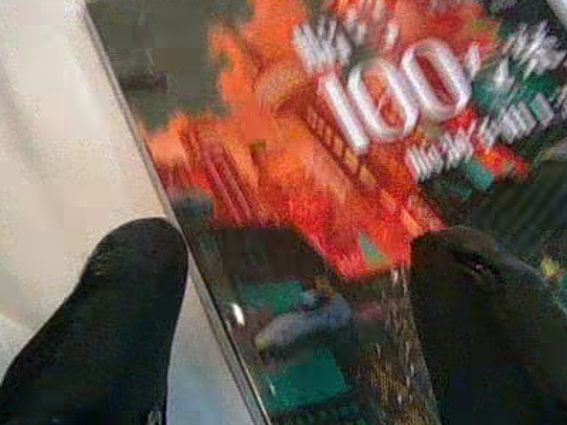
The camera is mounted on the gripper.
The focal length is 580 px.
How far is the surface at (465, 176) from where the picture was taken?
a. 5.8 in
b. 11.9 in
a
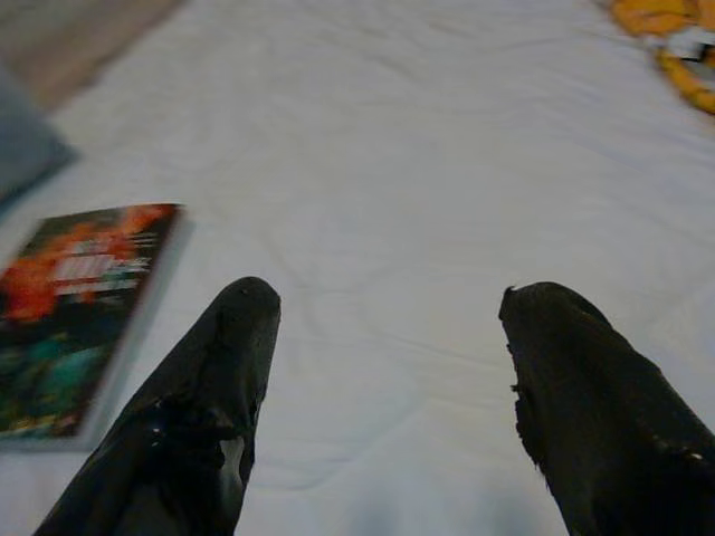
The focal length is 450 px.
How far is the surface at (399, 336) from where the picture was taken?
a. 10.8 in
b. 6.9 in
a
